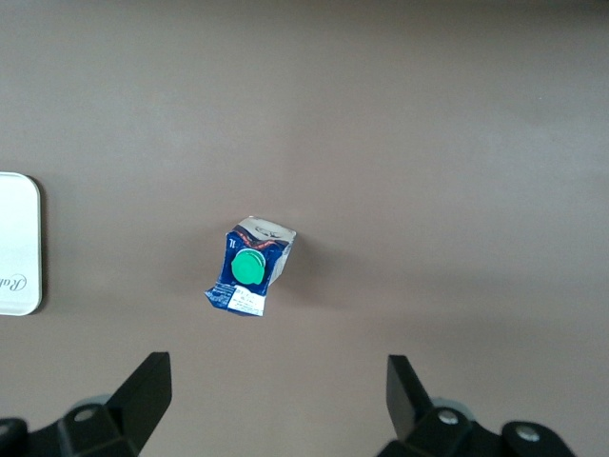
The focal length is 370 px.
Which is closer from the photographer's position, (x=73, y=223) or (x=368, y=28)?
(x=368, y=28)

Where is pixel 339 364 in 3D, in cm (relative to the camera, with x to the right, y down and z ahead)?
(5.0, 20.9, 57.3)

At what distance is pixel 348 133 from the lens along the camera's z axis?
53.3 cm

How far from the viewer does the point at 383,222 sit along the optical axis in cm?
54.6

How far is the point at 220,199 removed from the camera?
1.803ft

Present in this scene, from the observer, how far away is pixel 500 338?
561 millimetres

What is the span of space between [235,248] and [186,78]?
0.31 metres

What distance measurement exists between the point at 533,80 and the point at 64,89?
0.68m

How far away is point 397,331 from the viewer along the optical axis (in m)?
0.56

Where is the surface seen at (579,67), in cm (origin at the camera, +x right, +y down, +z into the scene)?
(38.3, -22.9, 51.4)

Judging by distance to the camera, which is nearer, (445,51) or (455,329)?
(445,51)

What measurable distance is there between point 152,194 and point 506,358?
0.60 metres

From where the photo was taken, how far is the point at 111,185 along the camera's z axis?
21.74 inches

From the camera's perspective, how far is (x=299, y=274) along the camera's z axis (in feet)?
1.83

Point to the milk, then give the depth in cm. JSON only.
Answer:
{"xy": [249, 267], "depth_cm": 36.1}

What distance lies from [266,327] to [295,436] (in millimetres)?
187

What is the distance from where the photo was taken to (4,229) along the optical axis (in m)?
0.56

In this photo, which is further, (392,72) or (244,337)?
(244,337)
